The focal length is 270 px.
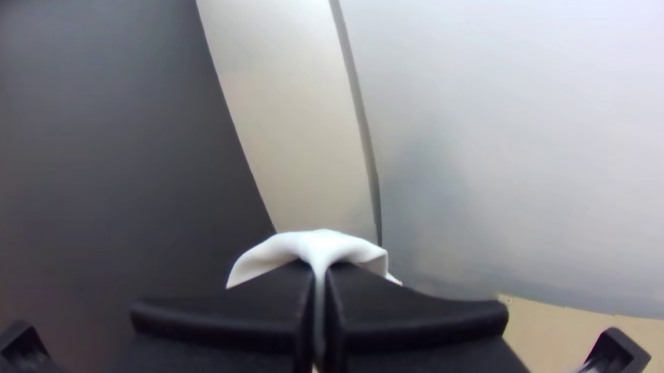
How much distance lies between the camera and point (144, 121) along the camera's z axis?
0.70 meters

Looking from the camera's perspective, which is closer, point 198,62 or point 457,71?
point 457,71

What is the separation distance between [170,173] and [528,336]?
1.08 meters

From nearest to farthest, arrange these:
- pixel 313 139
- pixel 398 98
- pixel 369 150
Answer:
pixel 398 98, pixel 369 150, pixel 313 139

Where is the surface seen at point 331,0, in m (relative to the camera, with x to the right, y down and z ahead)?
(0.004, -0.421, 0.512)

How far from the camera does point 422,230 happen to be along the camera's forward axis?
2.302 ft

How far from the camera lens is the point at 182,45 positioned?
745 mm

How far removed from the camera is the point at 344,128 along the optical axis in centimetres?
69.1

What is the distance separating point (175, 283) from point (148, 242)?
19.7cm

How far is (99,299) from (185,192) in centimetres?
51.4

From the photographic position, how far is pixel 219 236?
99.5 centimetres

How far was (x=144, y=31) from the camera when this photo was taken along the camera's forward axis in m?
0.62

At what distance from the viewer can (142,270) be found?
74.4 cm

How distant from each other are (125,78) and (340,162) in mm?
732

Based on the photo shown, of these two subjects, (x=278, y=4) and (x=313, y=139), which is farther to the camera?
(x=313, y=139)

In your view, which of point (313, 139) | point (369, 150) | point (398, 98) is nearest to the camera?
point (398, 98)

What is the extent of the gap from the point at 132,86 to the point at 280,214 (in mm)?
762

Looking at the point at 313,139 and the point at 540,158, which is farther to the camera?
the point at 313,139

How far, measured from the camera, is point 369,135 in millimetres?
657

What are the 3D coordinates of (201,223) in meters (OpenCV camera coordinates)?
(-0.483, 0.138, 0.926)

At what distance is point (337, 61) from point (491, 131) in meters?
0.38

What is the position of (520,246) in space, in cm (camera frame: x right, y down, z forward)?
(45.6, 14.1, 52.9)

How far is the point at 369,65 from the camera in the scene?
0.56 metres
